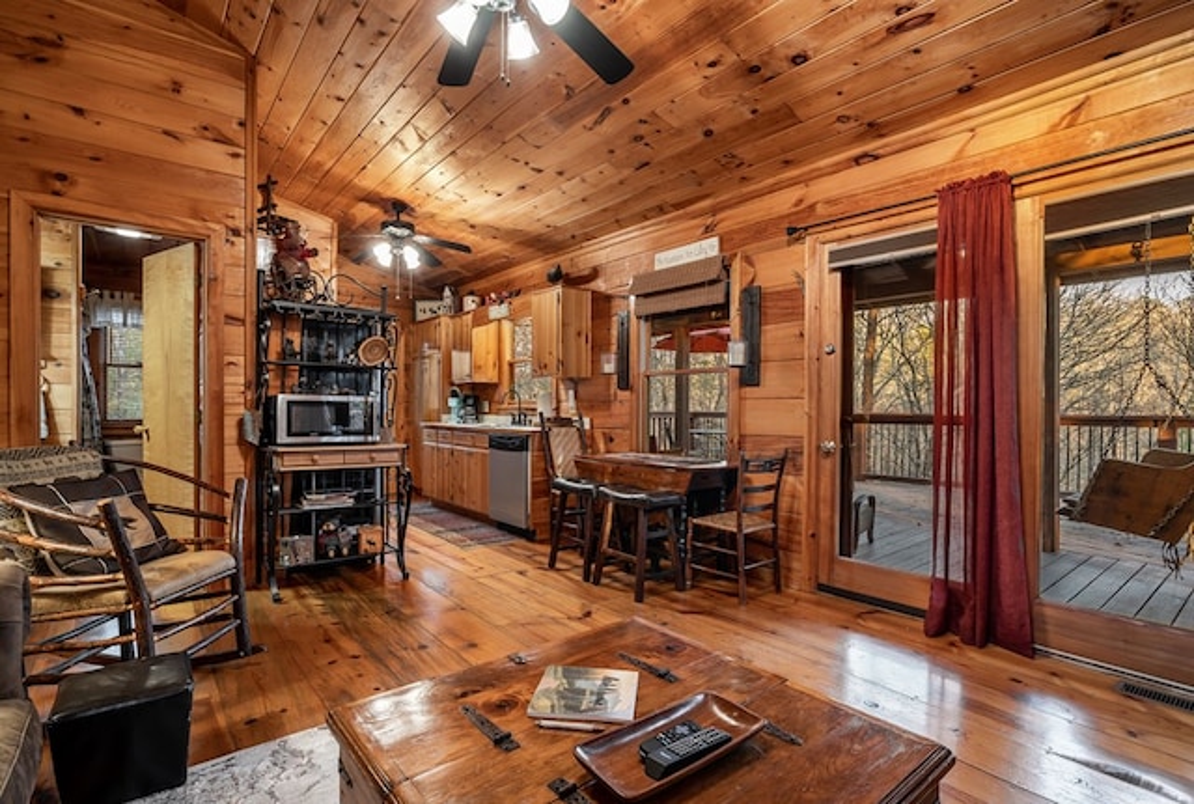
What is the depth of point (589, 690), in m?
1.363
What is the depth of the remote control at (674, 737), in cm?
114.6
